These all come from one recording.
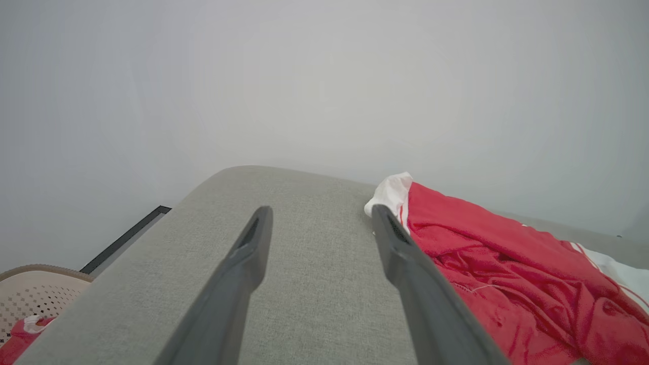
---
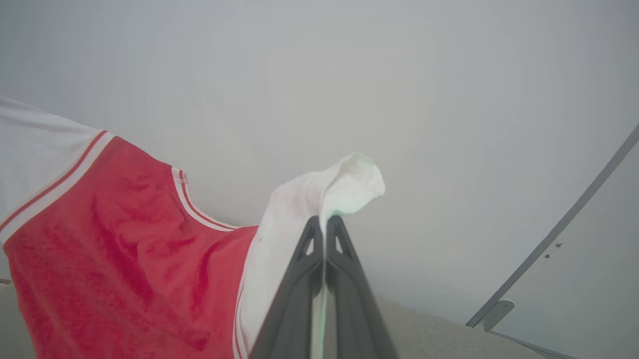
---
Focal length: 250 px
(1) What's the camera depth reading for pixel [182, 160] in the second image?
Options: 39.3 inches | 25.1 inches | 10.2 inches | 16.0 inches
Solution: 25.1 inches
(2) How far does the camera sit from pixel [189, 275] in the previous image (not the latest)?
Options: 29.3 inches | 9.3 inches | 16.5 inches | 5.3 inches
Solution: 9.3 inches
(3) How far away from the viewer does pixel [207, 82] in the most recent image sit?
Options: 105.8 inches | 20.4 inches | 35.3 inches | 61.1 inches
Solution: 20.4 inches
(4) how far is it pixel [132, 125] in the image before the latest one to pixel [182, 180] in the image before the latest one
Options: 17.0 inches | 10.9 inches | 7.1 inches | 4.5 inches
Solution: 7.1 inches
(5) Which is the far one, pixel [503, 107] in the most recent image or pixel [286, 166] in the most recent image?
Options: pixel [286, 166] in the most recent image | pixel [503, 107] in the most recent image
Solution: pixel [286, 166] in the most recent image
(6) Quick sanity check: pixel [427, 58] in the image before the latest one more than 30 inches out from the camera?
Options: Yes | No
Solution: No
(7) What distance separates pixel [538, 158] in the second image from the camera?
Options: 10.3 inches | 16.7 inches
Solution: 16.7 inches
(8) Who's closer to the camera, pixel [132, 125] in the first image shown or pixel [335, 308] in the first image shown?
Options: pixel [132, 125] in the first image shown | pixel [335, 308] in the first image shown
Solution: pixel [335, 308] in the first image shown
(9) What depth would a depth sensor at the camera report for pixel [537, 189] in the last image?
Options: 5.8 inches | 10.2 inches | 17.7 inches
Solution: 17.7 inches
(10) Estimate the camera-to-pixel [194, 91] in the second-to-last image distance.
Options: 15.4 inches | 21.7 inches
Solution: 21.7 inches
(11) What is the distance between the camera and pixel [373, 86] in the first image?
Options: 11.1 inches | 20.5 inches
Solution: 20.5 inches
